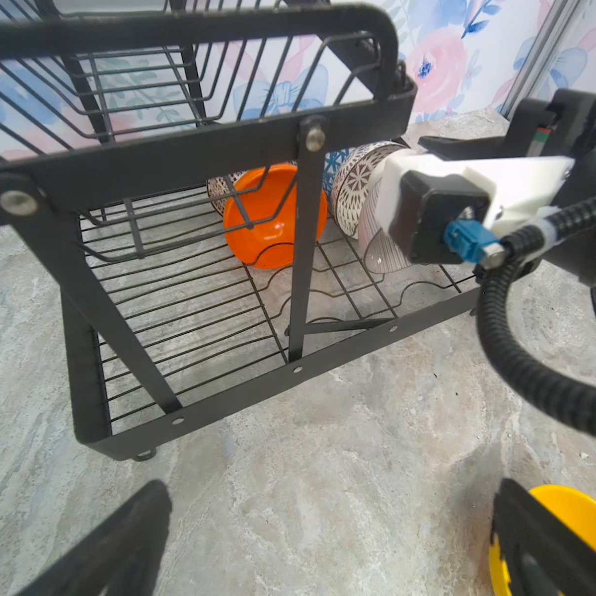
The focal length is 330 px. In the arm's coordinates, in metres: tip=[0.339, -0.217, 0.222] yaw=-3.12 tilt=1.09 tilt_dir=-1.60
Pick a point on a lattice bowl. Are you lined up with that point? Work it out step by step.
Lattice bowl: pixel (353, 185)
Going straight down, the gripper lands at: (301, 539)
Offset right in the image ≈ 0.040 m
Offset up in the image ≈ 0.305 m
Image right, in the arm's axes = (cos(yaw), sin(yaw)) = (cos(-3.12), sin(-3.12)) = (-1.000, -0.022)
Image up, in the arm's axes = (-sin(yaw), cos(yaw)) = (0.022, -1.000)
Move = offset right × image right + offset up × image up = 0.040 × (-1.000, -0.022) + 0.305 × (0.022, -1.000) = (-0.033, -0.306) m
Target = tip + move = (0.339, -0.217) + (-0.033, -0.306) = (0.306, -0.523) m
Length of the move = √((-0.033)² + (-0.306)²) = 0.308 m
Lined up (within 0.02 m)? 0.308 ≥ 0.02, so no
